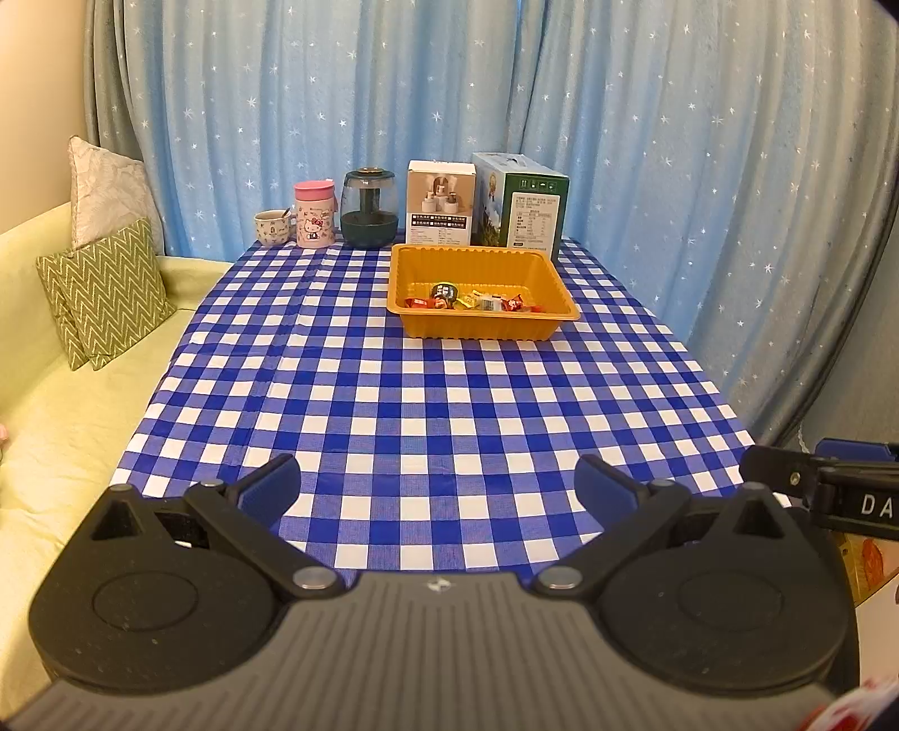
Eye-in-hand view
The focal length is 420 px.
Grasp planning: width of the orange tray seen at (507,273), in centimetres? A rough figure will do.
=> Approx. 27 centimetres
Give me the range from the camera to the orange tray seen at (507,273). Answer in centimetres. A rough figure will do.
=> Approx. 74 centimetres
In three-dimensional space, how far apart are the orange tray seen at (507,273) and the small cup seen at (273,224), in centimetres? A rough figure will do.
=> Approx. 52 centimetres
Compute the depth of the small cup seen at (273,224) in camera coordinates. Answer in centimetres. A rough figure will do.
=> Approx. 84 centimetres
